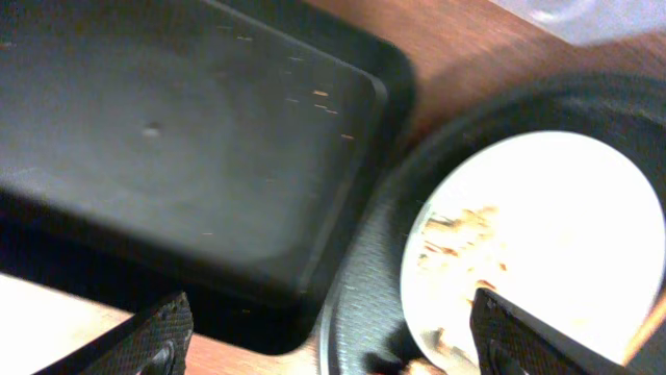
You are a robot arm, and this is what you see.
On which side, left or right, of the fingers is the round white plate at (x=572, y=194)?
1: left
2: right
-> 2
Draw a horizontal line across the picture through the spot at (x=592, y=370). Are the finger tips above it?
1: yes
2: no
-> 1
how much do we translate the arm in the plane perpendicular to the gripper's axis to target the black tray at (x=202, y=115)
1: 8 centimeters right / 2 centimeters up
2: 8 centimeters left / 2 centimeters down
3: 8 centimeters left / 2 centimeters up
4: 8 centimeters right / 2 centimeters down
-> 3
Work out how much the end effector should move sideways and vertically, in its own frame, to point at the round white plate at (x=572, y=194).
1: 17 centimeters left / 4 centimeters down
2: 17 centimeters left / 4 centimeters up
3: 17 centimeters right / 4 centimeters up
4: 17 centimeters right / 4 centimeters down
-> 4
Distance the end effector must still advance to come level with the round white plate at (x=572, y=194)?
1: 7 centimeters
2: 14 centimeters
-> 2
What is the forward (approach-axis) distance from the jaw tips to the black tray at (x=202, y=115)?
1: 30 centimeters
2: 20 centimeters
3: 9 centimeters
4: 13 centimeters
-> 4
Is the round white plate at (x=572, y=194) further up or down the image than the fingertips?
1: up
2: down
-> 1
